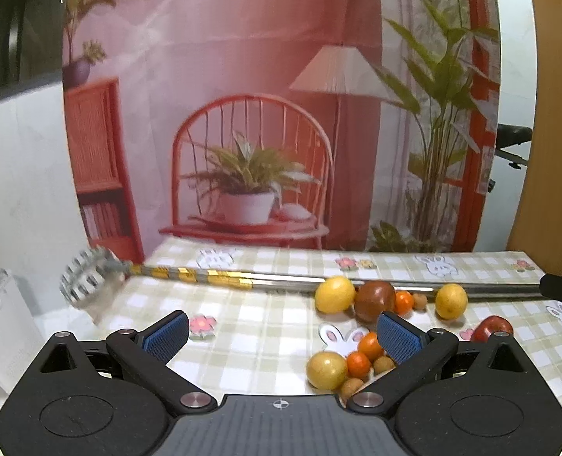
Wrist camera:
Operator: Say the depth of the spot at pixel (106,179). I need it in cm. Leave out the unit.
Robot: 70.3
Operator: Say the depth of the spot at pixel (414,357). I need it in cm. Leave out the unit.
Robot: 7.5
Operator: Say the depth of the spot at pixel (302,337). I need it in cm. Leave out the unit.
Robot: 37.5
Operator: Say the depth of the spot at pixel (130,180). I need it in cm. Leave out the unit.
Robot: 71.0
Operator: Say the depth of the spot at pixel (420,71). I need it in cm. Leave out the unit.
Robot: 59.6
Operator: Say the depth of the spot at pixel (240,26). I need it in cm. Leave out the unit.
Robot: 55.9
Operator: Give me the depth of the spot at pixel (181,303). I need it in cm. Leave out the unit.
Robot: 43.5
